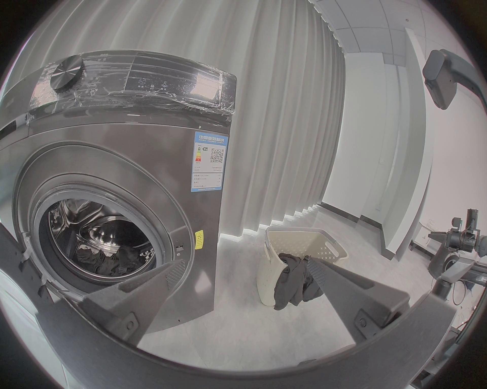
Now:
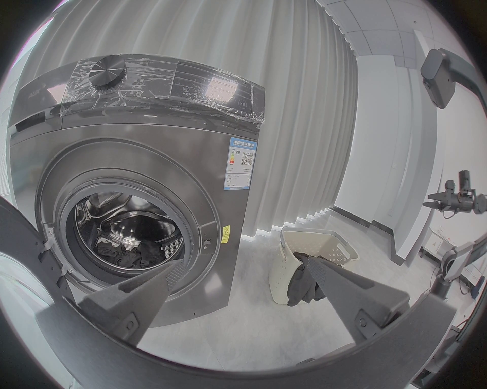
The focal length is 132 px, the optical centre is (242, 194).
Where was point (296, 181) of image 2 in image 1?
[282, 179]
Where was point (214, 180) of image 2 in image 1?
[180, 182]
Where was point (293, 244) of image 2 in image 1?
[279, 244]
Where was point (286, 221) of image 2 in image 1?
[273, 219]
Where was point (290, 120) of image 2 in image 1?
[274, 116]
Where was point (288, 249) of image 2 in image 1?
[272, 250]
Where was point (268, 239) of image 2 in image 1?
[255, 238]
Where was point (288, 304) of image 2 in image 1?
[275, 308]
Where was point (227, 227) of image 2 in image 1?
[200, 232]
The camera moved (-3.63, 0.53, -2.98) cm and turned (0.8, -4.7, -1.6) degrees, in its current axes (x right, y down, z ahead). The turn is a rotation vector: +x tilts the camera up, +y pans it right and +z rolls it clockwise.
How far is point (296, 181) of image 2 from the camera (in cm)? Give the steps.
Match in image 1: (282, 179)
Lens distortion: small
Corrected for the turn = (282, 179) rotated by (-0.8, 4.7, 1.6) degrees = (294, 182)
Shift in x = 294 - 296 = -2 px, too small to triangulate
Depth by eye ≈ 112.1 cm
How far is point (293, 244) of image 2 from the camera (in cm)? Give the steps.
Match in image 1: (279, 244)
Lens distortion: small
Corrected for the turn = (279, 244) rotated by (-0.8, 4.7, 1.6) degrees = (290, 249)
Shift in y = 249 - 244 = 5 px, too small to triangulate
Depth by eye ≈ 68.5 cm
